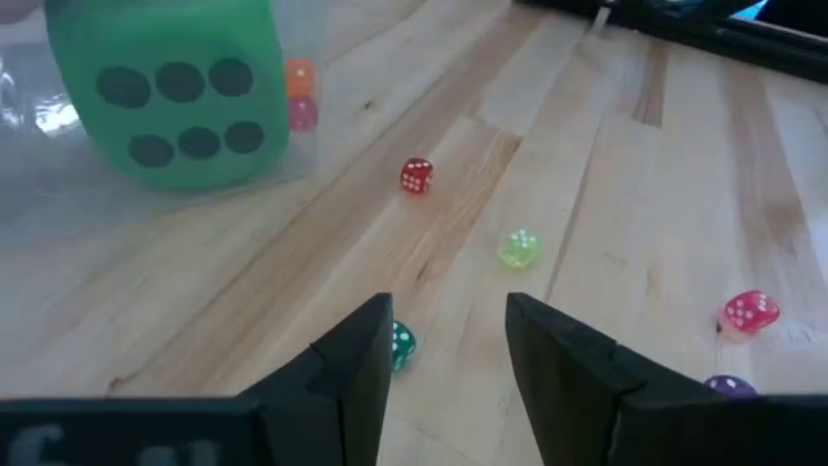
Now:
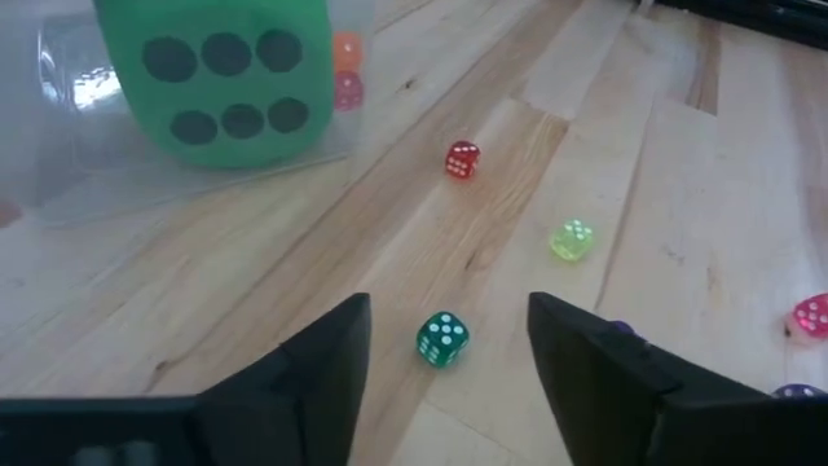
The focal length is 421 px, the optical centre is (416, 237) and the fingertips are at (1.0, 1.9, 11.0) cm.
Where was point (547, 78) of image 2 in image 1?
[503, 96]
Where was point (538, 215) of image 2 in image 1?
[489, 226]
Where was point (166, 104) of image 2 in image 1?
[123, 129]
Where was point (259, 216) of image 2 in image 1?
[217, 235]
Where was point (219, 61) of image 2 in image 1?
[173, 88]
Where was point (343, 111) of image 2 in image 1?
[299, 133]
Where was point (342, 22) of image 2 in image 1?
[292, 50]
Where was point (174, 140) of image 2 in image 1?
[132, 163]
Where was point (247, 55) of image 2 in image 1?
[201, 82]
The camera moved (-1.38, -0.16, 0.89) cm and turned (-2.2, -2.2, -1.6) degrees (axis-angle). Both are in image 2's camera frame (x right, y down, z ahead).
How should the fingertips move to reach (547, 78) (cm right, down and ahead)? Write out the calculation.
In image 1: (503, 96)
Lens distortion: small, but there's too little parallax to triangulate reliably
Estimated depth ≈ 29.8 cm
Right of the camera = (x - centre x) * depth / focal length = (547 - 416) * 29.8 / 421 = 9.3 cm
Down from the camera = (y - centre y) * depth / focal length = (78 - 237) * 29.8 / 421 = -11.3 cm
From the fingertips = (right, down, depth) - fingertips = (9.3, -11.3, 29.8) - (1.0, 1.9, 11.0) = (8.3, -13.2, 18.8) cm
Between the fingers? no
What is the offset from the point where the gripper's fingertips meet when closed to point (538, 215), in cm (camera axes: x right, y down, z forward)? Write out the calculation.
In image 1: (489, 226)
Lens distortion: small
With the camera's turn undone = (489, 226) rotated by (2.2, 2.2, 1.6) degrees = (506, 212)
Parallax in x = 506 - 538 = -32 px
Pixels from centre = 506 - 416 = 90 px
Depth = (focal length * move right - pixels from centre * move ahead) / parallax = (421 * (-1.38) - 90 * 0.89) / (-32) = (-580.98 - 80.1) / (-32) = -661.08 / (-32) = 20.7 cm
Right of the camera = (x - centre x) * depth / focal length = (538 - 416) * 20.7 / 421 = 6.0 cm
Down from the camera = (y - centre y) * depth / focal length = (215 - 237) * 20.7 / 421 = -1.1 cm
From the fingertips = (right, down, depth) - fingertips = (6.0, -1.1, 20.7) - (1.0, 1.9, 11.0) = (5.0, -3.0, 9.7) cm
Between the fingers? no
